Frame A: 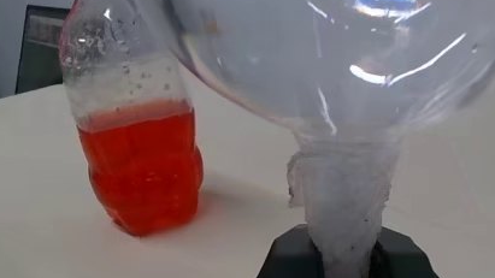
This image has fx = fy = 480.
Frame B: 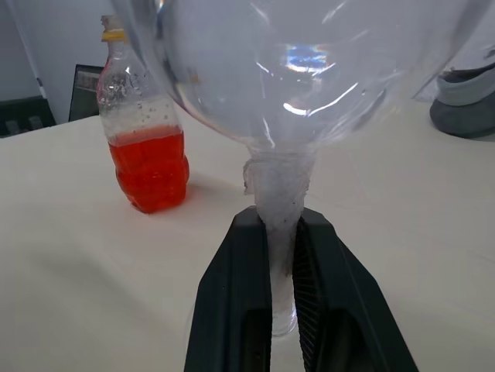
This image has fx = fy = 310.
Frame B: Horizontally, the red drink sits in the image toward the left.
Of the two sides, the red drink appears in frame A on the left.
